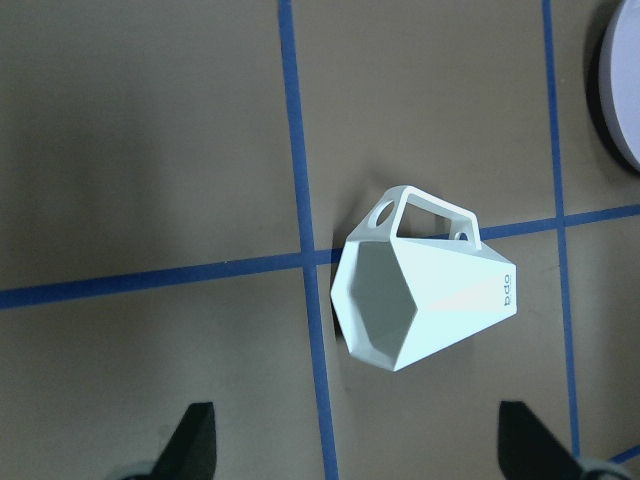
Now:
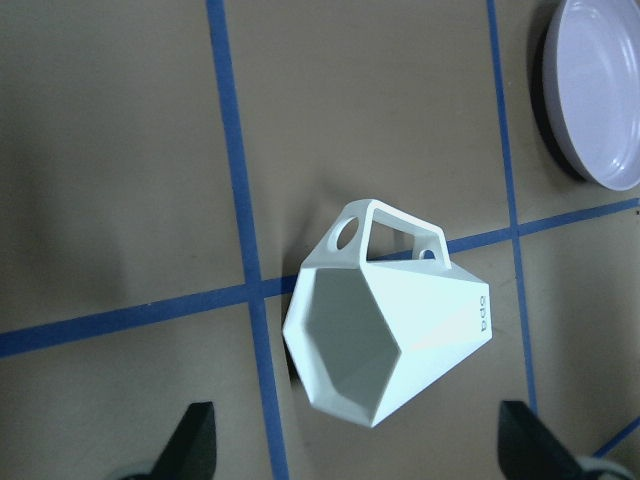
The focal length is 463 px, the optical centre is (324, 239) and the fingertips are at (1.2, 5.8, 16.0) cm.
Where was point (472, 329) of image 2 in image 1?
[495, 303]
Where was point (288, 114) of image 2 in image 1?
[343, 112]
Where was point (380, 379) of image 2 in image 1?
[401, 332]
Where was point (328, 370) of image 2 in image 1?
[366, 327]
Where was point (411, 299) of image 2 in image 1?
[434, 270]
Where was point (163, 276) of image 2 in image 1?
[237, 241]
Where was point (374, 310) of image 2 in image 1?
[399, 276]
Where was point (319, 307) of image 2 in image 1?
[361, 275]
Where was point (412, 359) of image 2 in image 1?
[430, 318]
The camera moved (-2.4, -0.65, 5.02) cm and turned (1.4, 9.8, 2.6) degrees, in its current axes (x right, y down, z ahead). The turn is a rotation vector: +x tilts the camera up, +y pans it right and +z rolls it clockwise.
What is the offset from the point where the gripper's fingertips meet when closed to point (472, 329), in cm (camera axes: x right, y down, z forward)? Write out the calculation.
Match in image 1: (495, 303)
Lens distortion: small
Without the rotation = (495, 303) rotated by (-1.4, -9.8, -2.6) degrees = (413, 306)
Disparity in x = 413 − 472 = -59 px
Pixels from centre = 413 − 324 = 89 px
Depth = (focal length × move right − pixels from centre × move ahead) / disparity = (463 × (-2.4) − 89 × 5.02) / (-59) = (-1111.2 − 446.78) / (-59) = -1557.98 / (-59) = 26.4 cm
Right of the camera = (x − centre x) × depth / focal length = (472 − 324) × 26.4 / 463 = 8.4 cm
Down from the camera = (y − centre y) × depth / focal length = (329 − 239) × 26.4 / 463 = 5.1 cm
From the fingertips = (right, down, depth) − fingertips = (8.4, 5.1, 26.4) − (1.2, 5.8, 16.0) = (7.2, -0.7, 10.4) cm
Would the fingertips close on that exact spot? no
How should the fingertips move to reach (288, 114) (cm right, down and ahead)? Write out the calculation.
Match in image 1: (343, 112)
Lens distortion: small
Without the rotation = (343, 112) rotated by (-1.4, -9.8, -2.6) degrees = (258, 124)
Disparity in x = 258 − 288 = -30 px
Pixels from centre = 258 − 324 = -66 px
Depth = (focal length × move right − pixels from centre × move ahead) / disparity = (463 × (-2.4) − (-66) × 5.02) / (-30) = (-1111.2 − (-331.32)) / (-30) = -779.88 / (-30) = 26.0 cm
Right of the camera = (x − centre x) × depth / focal length = (288 − 324) × 26.0 / 463 = -2.0 cm
Down from the camera = (y − centre y) × depth / focal length = (114 − 239) × 26.0 / 463 = -7.0 cm
From the fingertips = (right, down, depth) − fingertips = (-2.0, -7.0, 26.0) − (1.2, 5.8, 16.0) = (-3.2, -12.8, 10.0) cm
Would the fingertips close on that exact spot? no
